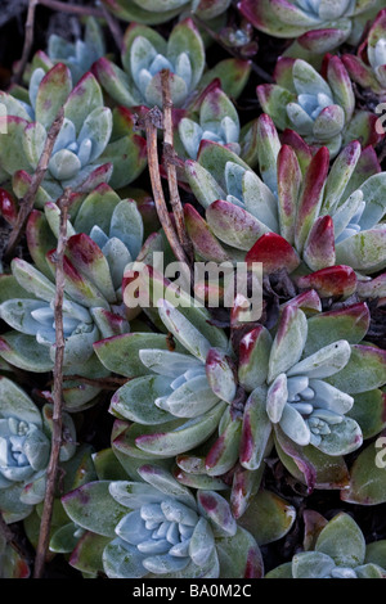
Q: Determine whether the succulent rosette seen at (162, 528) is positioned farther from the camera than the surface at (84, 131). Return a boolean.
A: False
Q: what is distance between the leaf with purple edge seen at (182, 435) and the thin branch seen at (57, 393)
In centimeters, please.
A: 6.2 centimeters.
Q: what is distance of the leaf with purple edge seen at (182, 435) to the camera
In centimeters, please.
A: 44.4 centimeters.
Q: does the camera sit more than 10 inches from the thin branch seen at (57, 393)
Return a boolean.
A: True
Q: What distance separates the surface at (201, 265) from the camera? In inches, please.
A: 18.8 inches.
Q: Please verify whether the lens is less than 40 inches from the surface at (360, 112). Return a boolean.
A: True
